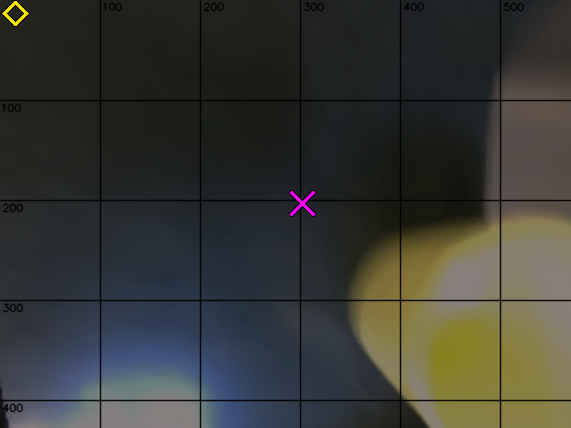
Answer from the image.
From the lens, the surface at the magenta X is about 26.8cm away.
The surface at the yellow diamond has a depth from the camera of 23.8cm.
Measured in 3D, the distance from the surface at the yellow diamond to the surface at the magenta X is 12.3cm.
